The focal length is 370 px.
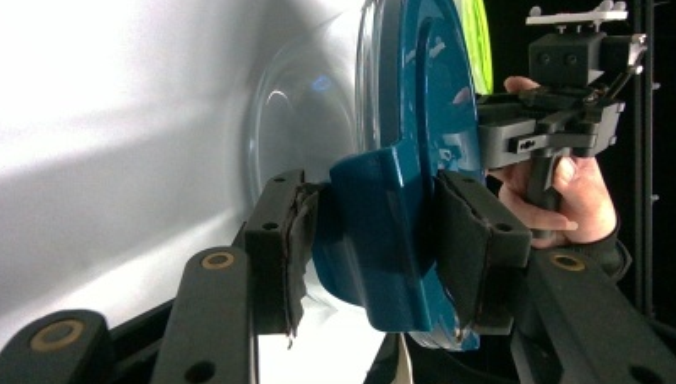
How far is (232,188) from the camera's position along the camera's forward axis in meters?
0.128

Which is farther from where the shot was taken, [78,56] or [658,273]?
[658,273]

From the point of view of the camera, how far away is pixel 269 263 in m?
0.070

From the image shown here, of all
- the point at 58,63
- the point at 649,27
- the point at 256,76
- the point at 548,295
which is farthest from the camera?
the point at 649,27

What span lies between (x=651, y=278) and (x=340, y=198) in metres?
1.342

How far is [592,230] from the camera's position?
0.939 ft

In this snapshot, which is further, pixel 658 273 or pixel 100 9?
pixel 658 273

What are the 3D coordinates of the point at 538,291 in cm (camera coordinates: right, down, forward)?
(3.4, 1.7, 6.2)

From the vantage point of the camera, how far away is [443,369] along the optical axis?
0.410 m

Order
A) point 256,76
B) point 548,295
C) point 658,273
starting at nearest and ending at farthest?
point 548,295 < point 256,76 < point 658,273

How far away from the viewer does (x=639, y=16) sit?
890 millimetres

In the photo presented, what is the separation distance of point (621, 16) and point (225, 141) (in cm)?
27.3

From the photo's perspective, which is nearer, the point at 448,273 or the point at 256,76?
the point at 448,273

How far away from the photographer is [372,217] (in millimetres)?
78

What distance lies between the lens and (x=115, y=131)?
0.306 feet

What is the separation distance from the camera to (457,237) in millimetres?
80

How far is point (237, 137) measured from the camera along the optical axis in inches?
5.21

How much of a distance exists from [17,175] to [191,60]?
60 millimetres

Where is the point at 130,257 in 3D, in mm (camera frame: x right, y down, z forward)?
(-54, 17, 94)

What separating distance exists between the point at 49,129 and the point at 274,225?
5.6 cm

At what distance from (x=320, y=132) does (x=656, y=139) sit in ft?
3.852

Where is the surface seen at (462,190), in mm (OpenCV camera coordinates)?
(29, 0, 84)

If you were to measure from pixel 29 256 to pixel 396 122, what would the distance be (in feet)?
0.270
